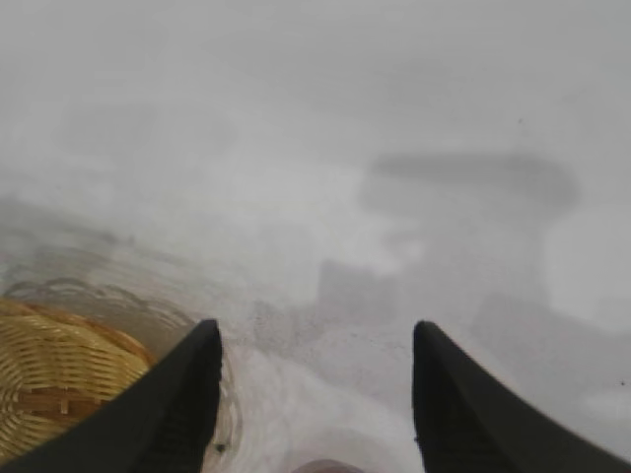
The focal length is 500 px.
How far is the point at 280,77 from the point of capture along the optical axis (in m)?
0.237

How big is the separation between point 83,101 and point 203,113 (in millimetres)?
71

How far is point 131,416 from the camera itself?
0.080 m

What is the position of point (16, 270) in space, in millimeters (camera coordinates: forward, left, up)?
(275, 163, -24)

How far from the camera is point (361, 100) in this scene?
226 millimetres

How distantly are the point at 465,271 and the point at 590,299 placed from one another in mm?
46

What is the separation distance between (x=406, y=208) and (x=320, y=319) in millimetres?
62

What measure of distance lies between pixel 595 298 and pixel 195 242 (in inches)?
6.84

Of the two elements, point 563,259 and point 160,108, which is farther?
point 160,108

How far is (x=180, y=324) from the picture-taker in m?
0.245

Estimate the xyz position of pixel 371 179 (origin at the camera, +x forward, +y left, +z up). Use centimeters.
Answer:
(22.3, -2.3, 2.0)

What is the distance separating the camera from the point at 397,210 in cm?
21.9

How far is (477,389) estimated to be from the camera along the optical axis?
0.090m

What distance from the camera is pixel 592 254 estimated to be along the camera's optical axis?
0.197 metres

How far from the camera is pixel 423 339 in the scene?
112 millimetres

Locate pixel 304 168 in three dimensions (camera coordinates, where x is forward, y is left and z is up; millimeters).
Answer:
(232, 7, 27)

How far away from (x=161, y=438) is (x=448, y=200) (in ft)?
0.532

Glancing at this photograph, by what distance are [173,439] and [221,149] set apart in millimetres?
177

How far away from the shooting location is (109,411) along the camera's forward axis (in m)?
0.081
